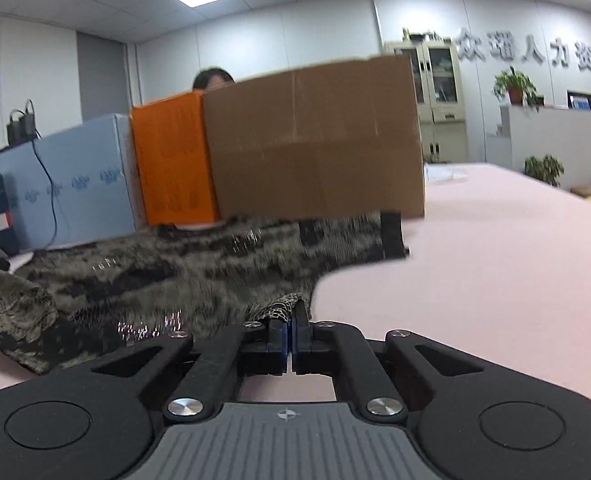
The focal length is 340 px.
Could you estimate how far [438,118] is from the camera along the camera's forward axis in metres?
3.48

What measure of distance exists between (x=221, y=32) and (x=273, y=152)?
13.470ft

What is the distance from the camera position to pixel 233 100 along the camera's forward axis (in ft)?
2.00

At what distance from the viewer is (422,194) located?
0.54 metres

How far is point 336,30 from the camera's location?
3571mm

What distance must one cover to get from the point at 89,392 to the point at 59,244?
86.2 cm

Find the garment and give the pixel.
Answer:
[158,274]

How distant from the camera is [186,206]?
0.71 m

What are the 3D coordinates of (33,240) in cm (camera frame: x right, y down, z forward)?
(-69.4, 0.8, 70.3)

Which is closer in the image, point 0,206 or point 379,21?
point 0,206

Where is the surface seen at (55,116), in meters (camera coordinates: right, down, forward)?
(-2.466, -1.258, 2.667)

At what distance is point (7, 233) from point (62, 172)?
9.41 inches

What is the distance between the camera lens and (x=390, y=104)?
50.9 centimetres

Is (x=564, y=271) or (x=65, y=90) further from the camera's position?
(x=65, y=90)

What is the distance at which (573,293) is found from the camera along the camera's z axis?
25.1cm

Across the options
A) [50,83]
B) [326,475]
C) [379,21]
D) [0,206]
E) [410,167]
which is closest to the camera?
[326,475]

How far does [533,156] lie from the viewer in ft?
7.33

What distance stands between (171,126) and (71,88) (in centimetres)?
341.8
